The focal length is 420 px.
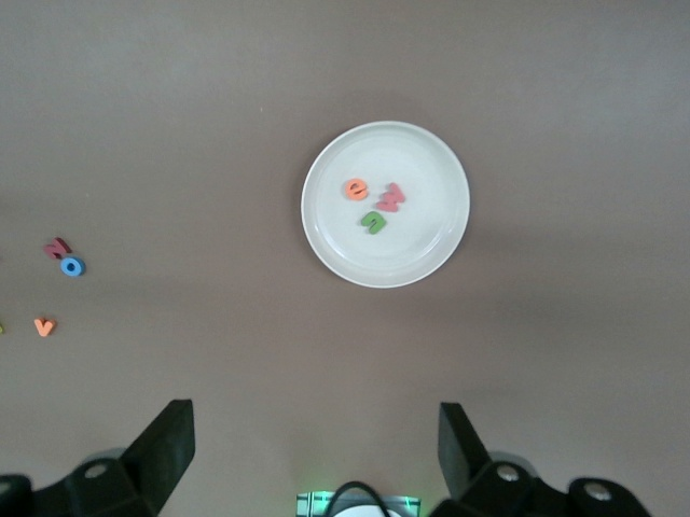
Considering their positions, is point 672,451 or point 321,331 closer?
point 321,331

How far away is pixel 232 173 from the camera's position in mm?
502

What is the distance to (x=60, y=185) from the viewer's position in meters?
0.51

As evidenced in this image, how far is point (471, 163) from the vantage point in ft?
1.64

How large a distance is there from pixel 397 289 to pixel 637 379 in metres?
0.38

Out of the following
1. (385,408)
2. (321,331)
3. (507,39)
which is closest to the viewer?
(507,39)

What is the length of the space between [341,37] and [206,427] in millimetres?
558

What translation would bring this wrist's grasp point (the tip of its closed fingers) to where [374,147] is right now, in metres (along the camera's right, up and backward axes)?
(0.042, 0.192, -0.325)

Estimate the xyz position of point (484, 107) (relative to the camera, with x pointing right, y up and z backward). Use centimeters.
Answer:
(15.9, 17.8, -48.1)

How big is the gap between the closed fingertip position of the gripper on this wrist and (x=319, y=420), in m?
0.48

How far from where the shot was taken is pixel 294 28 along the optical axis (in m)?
0.46

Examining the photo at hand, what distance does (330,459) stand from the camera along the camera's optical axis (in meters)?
0.64

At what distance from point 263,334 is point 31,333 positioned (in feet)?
1.05

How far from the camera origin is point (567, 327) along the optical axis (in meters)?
0.57

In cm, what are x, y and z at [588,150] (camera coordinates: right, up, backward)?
(28.8, 13.2, -49.6)

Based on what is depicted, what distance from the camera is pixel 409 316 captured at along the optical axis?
1.840ft

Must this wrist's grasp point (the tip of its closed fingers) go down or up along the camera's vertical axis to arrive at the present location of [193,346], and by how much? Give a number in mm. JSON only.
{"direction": "down", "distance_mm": 59}

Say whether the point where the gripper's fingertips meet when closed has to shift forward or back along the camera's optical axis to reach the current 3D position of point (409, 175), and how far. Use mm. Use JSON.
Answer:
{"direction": "forward", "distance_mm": 336}

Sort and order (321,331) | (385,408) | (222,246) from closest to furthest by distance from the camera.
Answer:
(222,246) → (321,331) → (385,408)

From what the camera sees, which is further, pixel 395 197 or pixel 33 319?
pixel 33 319

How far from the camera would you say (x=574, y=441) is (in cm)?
62.4

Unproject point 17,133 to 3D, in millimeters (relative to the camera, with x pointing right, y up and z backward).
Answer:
(-388, 150, -486)

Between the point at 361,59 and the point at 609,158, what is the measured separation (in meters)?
0.32

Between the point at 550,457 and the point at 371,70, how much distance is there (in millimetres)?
612

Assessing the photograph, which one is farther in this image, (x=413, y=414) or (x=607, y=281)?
(x=413, y=414)

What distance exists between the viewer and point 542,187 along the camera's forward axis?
0.51m

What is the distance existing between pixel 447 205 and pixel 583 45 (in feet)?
0.75
